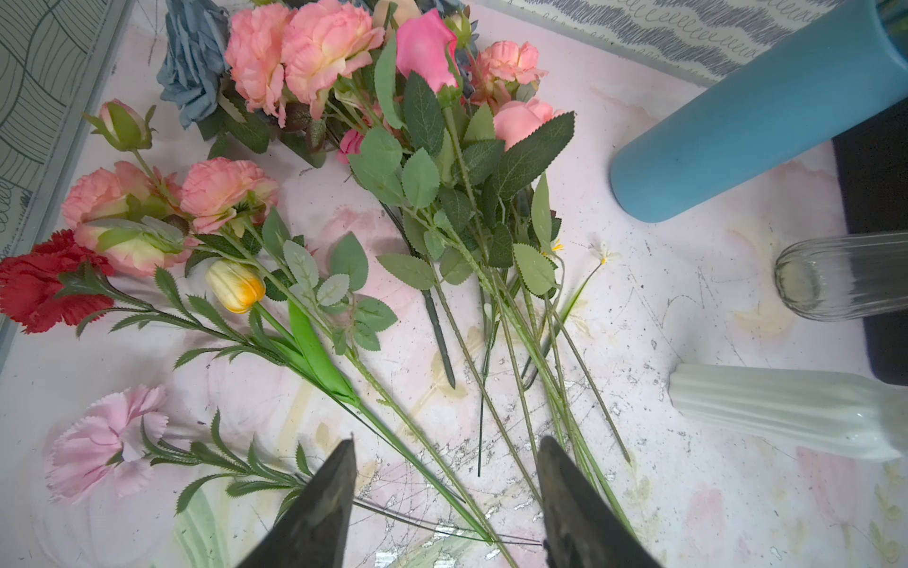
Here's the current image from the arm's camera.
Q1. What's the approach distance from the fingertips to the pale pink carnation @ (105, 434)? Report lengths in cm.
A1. approximately 8cm

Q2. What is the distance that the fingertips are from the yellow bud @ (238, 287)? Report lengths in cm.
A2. approximately 23cm

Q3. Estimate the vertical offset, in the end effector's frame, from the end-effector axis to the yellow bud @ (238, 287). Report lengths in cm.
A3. 3cm down

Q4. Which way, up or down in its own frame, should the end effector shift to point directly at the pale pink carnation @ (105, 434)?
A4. down

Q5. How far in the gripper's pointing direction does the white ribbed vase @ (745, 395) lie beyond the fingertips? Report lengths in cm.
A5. approximately 15cm

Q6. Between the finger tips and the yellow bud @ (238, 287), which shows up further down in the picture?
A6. the finger tips

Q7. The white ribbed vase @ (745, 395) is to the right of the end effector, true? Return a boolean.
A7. true

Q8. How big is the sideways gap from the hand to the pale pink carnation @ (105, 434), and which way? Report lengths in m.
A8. 0.22m to the left

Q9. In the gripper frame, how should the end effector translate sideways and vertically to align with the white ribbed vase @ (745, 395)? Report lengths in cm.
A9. 27cm to the right; 13cm down

